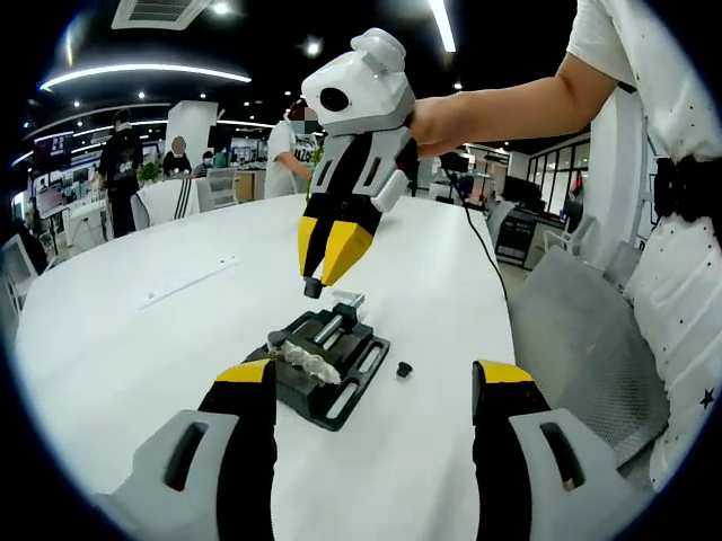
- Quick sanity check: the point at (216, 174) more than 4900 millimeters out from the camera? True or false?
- False
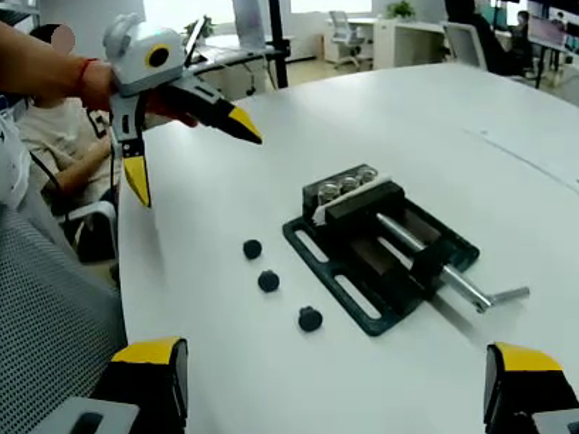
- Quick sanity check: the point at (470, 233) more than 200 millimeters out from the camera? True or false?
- True
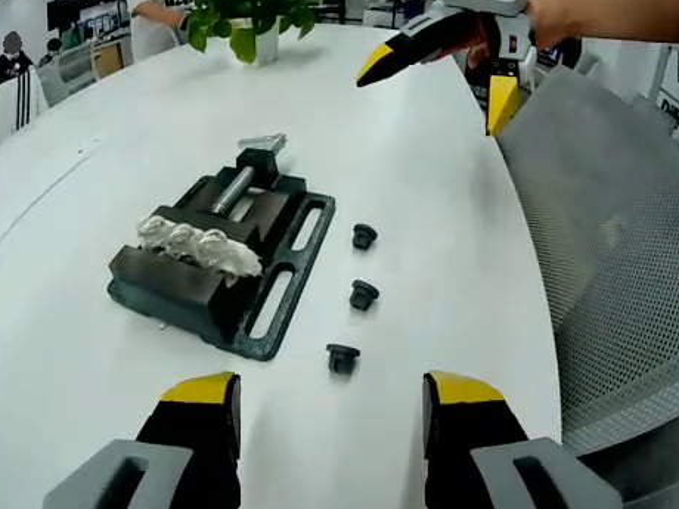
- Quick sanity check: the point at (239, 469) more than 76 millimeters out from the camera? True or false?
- True
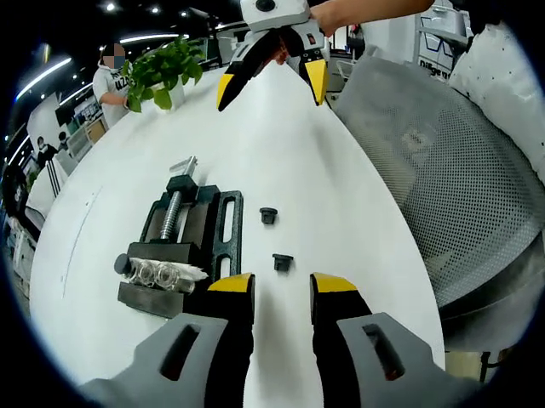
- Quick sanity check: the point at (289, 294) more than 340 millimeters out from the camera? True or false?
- False
